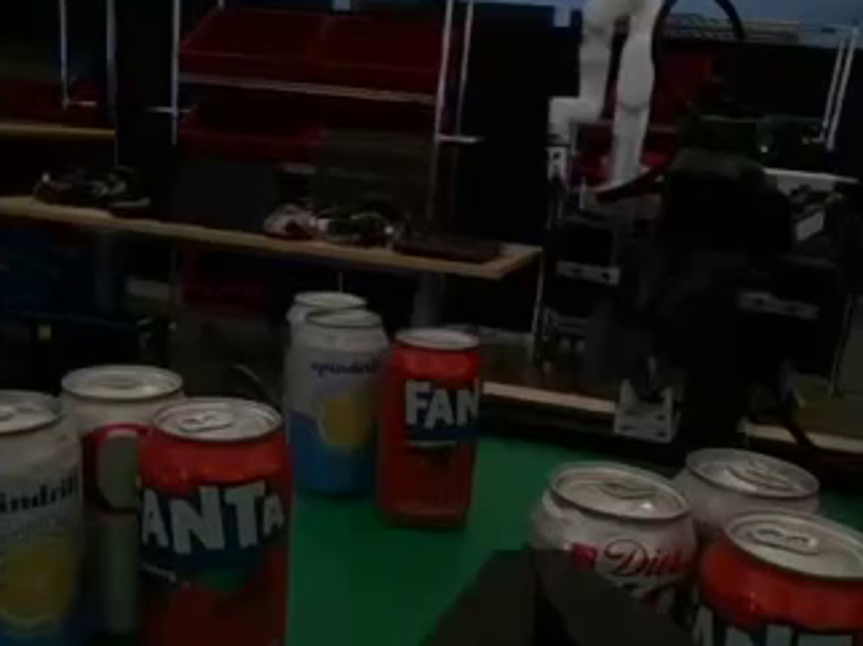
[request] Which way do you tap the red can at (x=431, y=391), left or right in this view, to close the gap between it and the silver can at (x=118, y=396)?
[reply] left
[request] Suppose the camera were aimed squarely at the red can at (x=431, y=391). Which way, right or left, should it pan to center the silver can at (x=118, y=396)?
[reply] left
